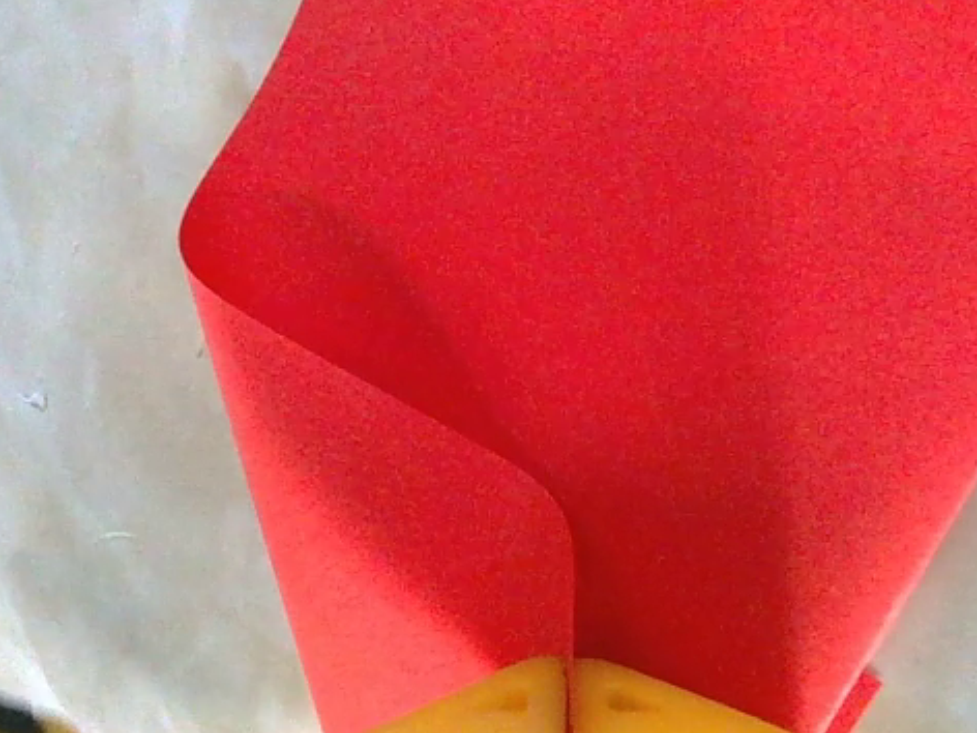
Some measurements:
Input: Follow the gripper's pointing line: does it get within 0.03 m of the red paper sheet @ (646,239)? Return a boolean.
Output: false
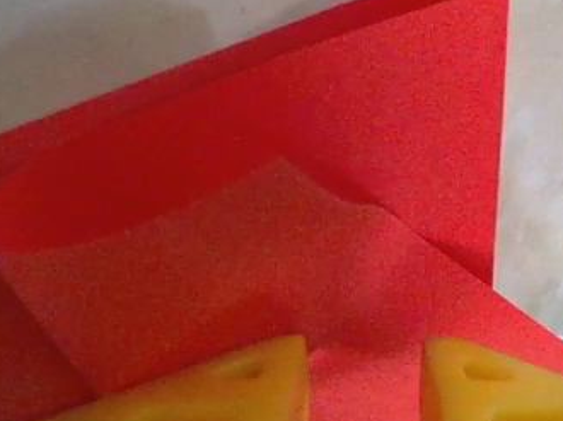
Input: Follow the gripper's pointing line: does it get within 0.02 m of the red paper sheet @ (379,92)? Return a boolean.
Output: false
